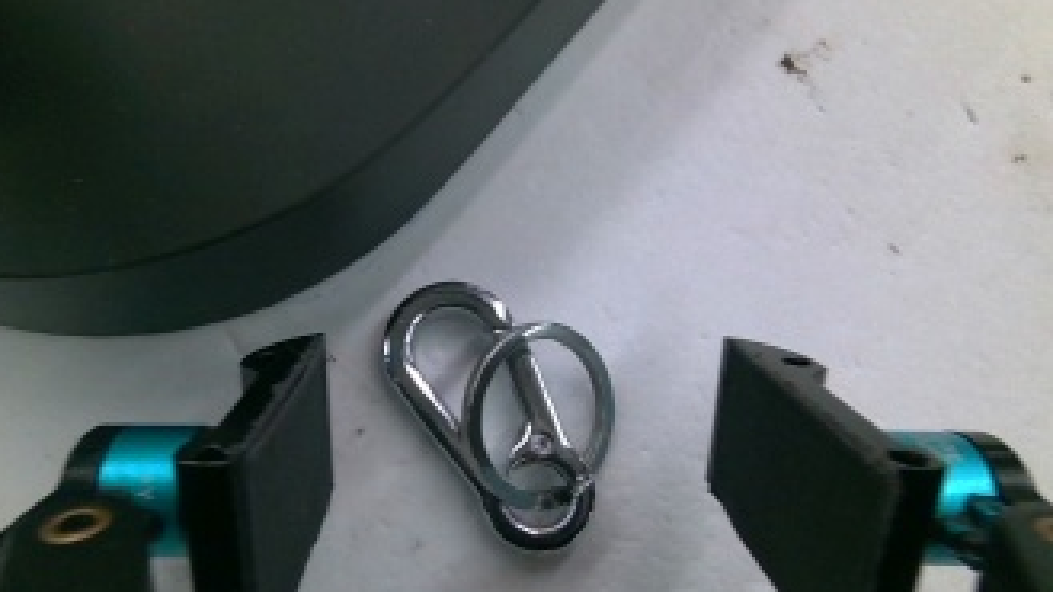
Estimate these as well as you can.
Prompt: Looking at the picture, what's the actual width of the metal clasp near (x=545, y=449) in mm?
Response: About 31 mm

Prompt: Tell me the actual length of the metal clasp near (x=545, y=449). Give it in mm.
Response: About 45 mm

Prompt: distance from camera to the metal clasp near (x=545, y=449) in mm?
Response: About 115 mm

